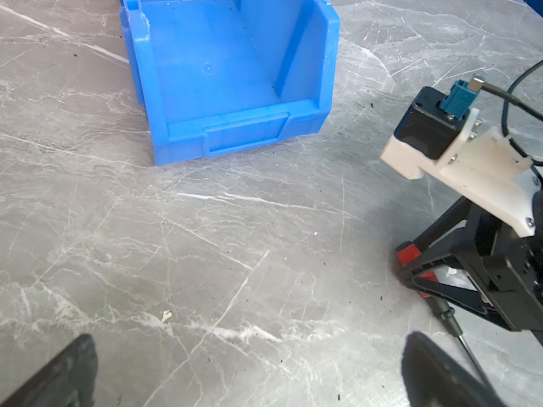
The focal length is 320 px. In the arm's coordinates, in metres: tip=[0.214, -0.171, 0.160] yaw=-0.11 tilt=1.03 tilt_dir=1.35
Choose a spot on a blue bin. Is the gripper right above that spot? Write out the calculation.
Blue bin: pixel (232, 133)
Where the gripper would land: (216, 369)
Error right in the image ≈ 0.001 m
Error up in the image ≈ 0.157 m
Image right, in the arm's axes = (cos(yaw), sin(yaw)) = (cos(-0.11), sin(-0.11)) = (0.994, -0.110)
Image up, in the arm's axes = (-sin(yaw), cos(yaw)) = (0.110, 0.994)
Move = error right · image right + error up · image up = 0.001 · (0.994, -0.110) + 0.157 · (0.110, 0.994) = (0.018, 0.156) m
Goal = tip + move = (0.214, -0.171) + (0.018, 0.156) = (0.232, -0.015) m
Length of the move = √(0.018² + 0.156²) = 0.157 m
Lined up (within 0.02 m)? 0.157 ≥ 0.02, so no
